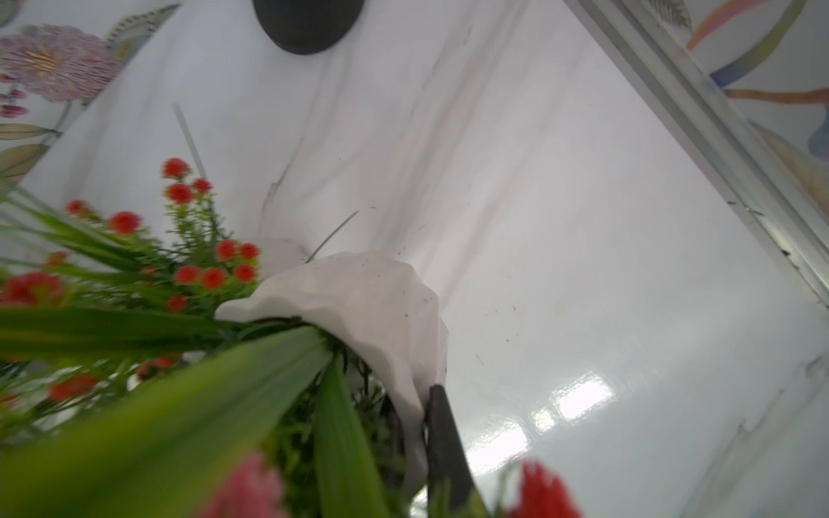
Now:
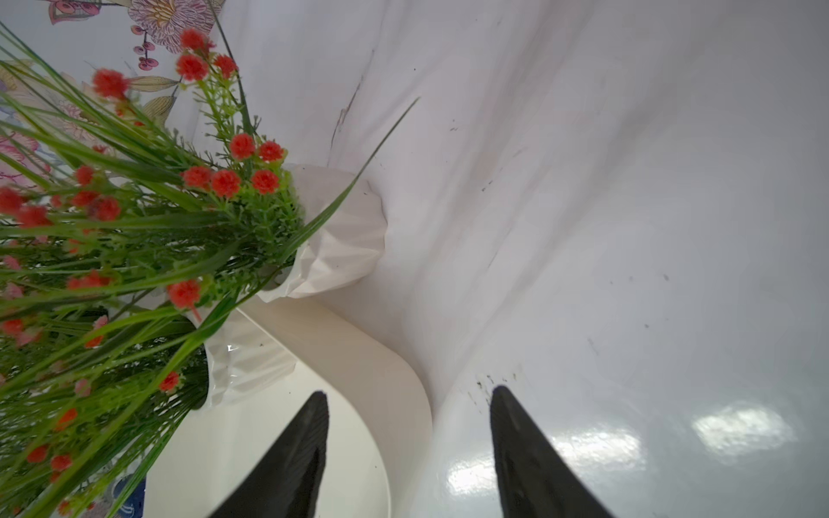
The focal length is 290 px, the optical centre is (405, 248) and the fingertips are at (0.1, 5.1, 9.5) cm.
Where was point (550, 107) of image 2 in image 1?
[440, 198]
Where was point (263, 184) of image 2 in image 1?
[244, 275]
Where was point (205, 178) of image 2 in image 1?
[193, 275]
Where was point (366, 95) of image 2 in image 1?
[296, 173]
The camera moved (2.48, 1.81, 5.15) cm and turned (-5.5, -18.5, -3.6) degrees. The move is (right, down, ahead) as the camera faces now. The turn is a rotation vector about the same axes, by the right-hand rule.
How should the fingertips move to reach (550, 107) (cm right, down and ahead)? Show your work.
Same point in image 1: (440, 198)
Lens distortion: small, but non-square pixels can throw off triangulation
Estimated depth ≈ 16.8 cm
Right of the camera ≈ 8.4 cm
Down from the camera ≈ -7.6 cm
From the fingertips = (right, down, depth) - fingertips = (8.4, -7.6, 16.8) - (0.1, 5.1, 9.5) = (8.3, -12.7, 7.3) cm
Is that point where the fingertips would close? no
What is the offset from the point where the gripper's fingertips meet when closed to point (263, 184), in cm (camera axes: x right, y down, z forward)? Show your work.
Same point in image 1: (244, 275)
Lens distortion: small
Without the rotation = (244, 275) rotated by (5.5, 18.5, 3.6) degrees = (351, 239)
Parallax in x = 351 - 263 = 88 px
Pixels from centre = 351 - 405 = -54 px
Depth = (focal length · move right - pixels from centre · move ahead) / parallax = (290 · 2.48 - (-54) · 5.15) / 88 = (719.2 - (-278.1)) / 88 = 997.3 / 88 = 11.3 cm
Right of the camera ≈ -5.5 cm
Down from the camera ≈ -2.3 cm
From the fingertips = (right, down, depth) - fingertips = (-5.5, -2.3, 11.3) - (0.1, 5.1, 9.5) = (-5.6, -7.4, 1.8) cm
Is that point where the fingertips would close? no
